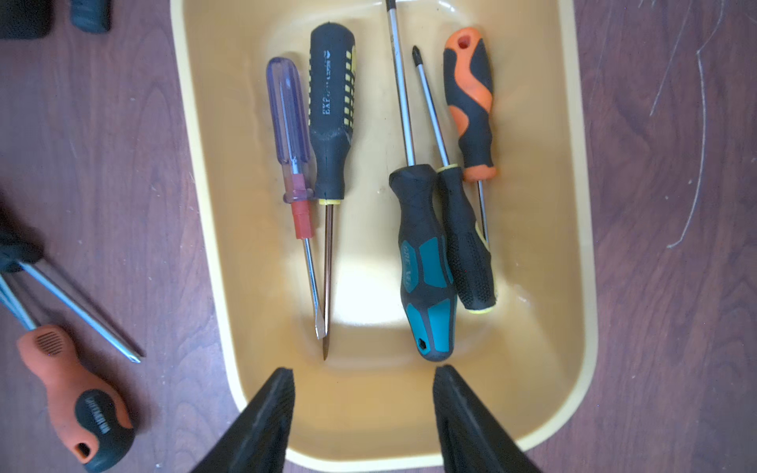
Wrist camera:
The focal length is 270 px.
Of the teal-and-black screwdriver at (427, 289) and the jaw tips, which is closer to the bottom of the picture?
The jaw tips are closer to the bottom edge than the teal-and-black screwdriver at (427, 289).

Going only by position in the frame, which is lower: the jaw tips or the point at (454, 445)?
In the frame, the point at (454, 445) appears lower than the jaw tips.

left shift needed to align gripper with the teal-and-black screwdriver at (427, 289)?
No

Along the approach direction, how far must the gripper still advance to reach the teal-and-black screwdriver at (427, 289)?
Looks like 2.1 in.

